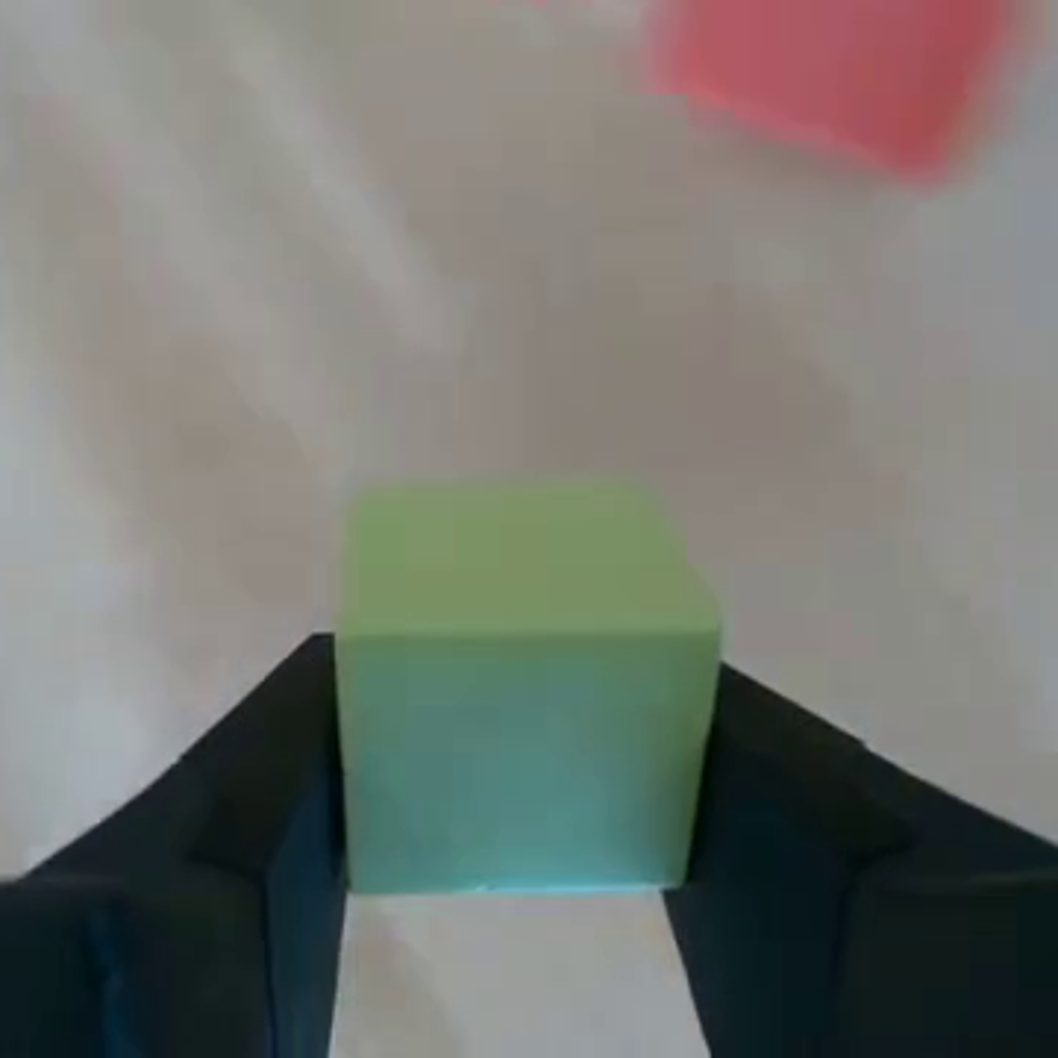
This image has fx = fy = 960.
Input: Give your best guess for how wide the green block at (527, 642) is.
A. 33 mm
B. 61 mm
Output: A.
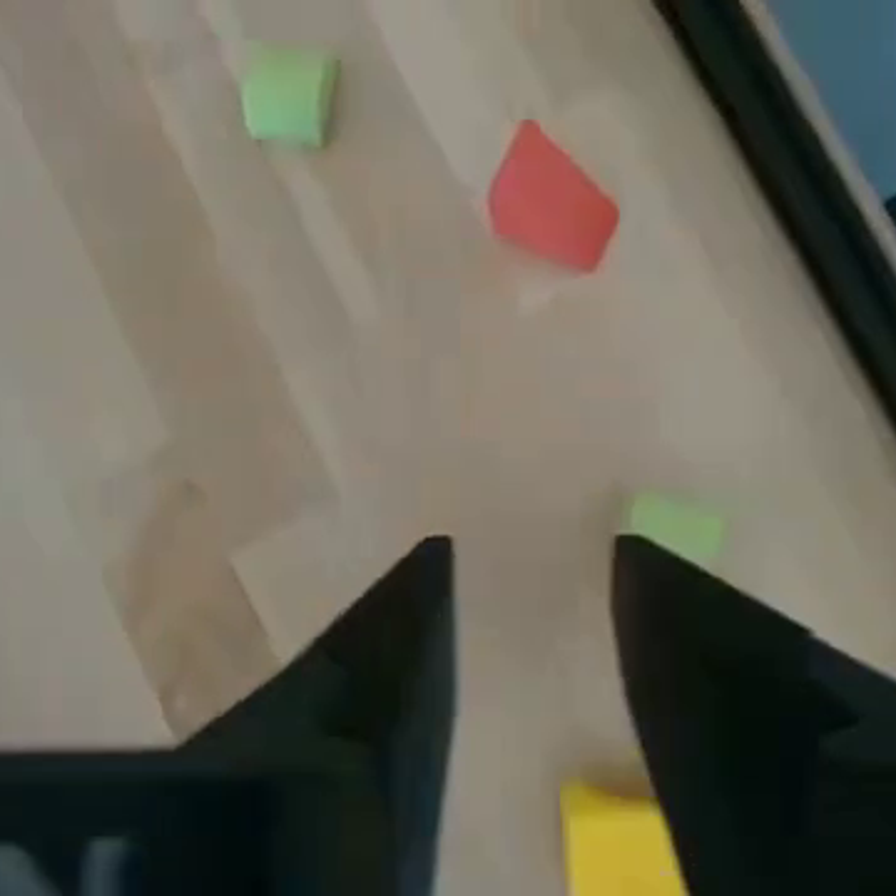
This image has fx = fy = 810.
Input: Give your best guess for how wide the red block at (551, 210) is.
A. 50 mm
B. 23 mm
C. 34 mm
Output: A.
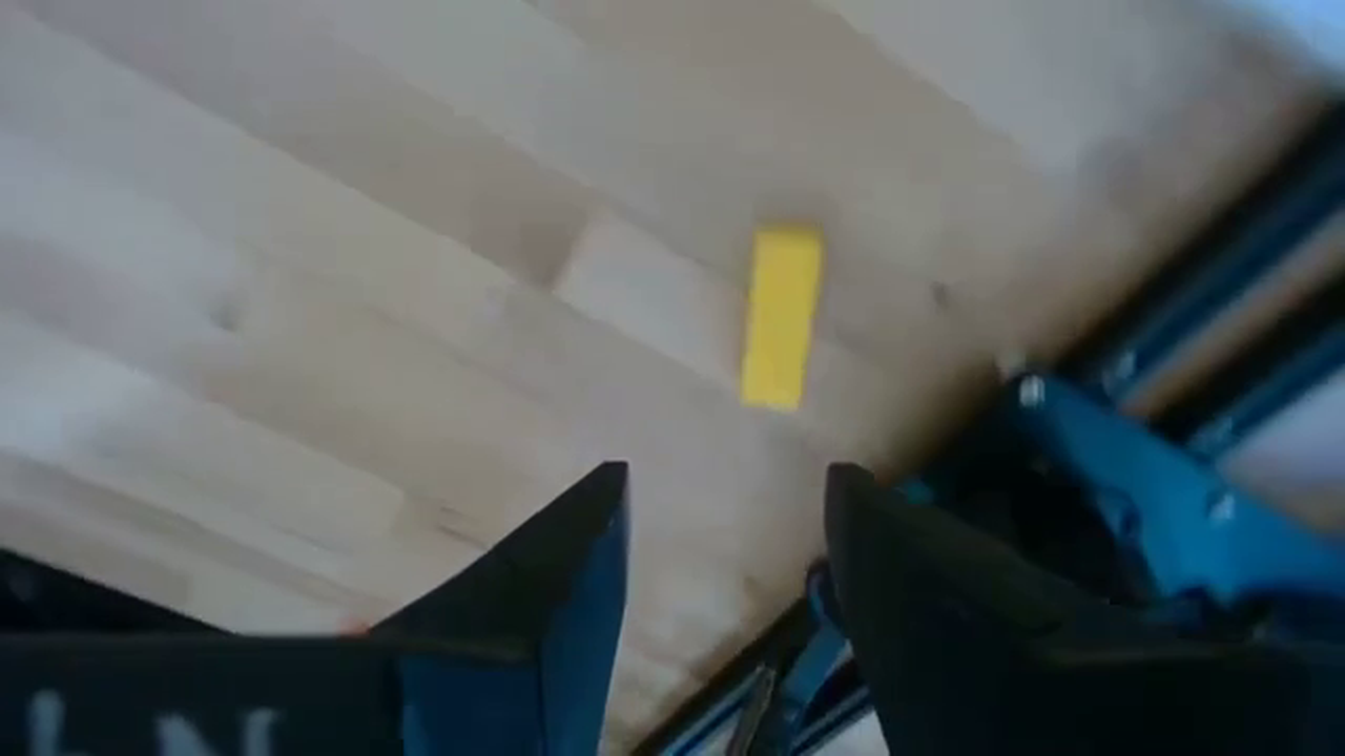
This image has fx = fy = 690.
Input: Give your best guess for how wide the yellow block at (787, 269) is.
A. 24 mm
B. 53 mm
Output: A.
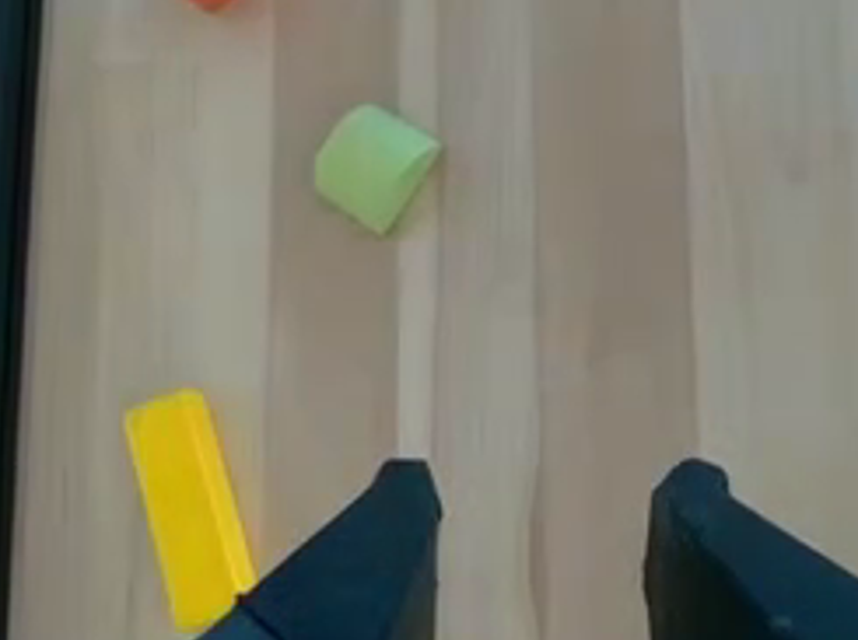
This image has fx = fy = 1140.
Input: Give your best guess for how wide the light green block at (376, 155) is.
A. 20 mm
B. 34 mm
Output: B.
